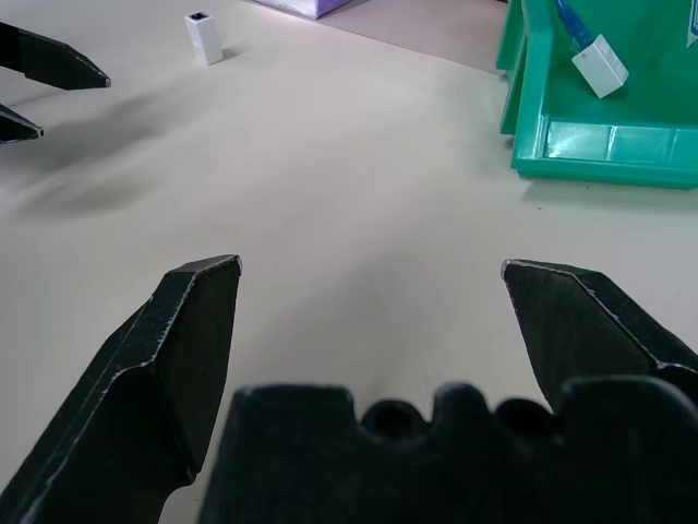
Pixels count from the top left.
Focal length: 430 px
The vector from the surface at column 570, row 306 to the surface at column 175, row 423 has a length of 7cm.
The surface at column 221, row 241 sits 23cm from the camera.
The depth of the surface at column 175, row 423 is 6cm.
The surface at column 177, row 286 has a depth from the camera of 7cm.
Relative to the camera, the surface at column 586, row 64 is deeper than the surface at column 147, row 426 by 23cm.
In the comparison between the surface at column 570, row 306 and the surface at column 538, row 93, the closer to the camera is the surface at column 570, row 306.
